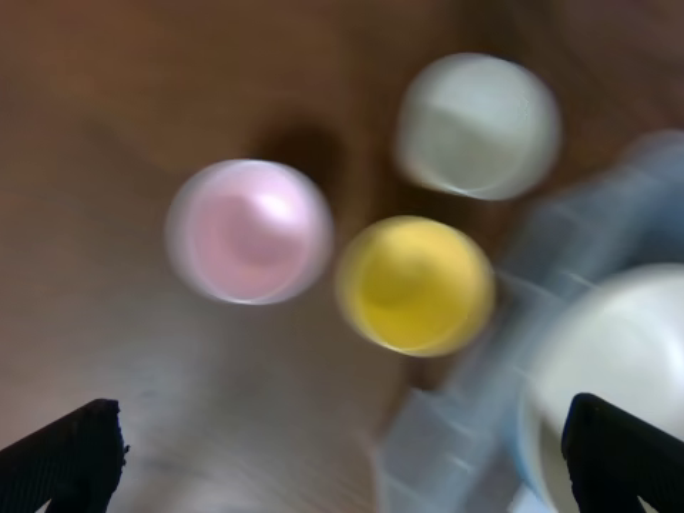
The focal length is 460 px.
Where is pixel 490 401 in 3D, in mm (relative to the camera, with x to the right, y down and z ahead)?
(114, 111, 354)

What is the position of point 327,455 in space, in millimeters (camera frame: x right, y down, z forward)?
(-11, 149, 346)

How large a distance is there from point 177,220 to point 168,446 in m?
0.165

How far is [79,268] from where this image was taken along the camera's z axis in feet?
1.052

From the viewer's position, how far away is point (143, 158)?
1.056 ft

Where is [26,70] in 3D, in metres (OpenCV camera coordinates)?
(-0.218, -0.128, 0.312)

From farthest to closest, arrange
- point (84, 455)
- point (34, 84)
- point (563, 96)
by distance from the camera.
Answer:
point (563, 96), point (34, 84), point (84, 455)

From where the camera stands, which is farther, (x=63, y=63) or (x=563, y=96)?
(x=563, y=96)

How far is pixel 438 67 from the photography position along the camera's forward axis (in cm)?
34.0

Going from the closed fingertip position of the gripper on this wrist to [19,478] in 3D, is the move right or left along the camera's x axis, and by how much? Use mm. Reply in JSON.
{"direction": "left", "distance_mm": 44}

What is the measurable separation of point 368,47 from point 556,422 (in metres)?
0.296

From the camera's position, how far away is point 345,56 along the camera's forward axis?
0.333 m

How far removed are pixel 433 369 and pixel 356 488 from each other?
107 millimetres

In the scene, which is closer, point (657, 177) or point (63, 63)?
point (63, 63)

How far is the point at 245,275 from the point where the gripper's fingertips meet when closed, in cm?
17.2

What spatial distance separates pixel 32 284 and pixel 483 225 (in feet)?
1.075

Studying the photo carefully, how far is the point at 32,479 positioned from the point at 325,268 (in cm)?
27.4

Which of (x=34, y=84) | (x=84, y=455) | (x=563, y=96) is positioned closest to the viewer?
(x=84, y=455)

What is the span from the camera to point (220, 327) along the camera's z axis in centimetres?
33.3

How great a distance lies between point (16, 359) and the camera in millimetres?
319

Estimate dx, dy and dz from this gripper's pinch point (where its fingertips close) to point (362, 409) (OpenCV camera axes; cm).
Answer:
(1.8, 8.1, 25.2)

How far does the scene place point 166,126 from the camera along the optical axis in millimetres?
323

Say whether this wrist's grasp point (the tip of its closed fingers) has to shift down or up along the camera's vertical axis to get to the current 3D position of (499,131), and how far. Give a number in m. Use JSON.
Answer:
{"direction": "up", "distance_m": 0.108}

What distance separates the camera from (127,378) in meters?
0.328

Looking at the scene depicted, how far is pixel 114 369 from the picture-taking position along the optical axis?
1.071 ft

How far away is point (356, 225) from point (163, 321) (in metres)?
0.155
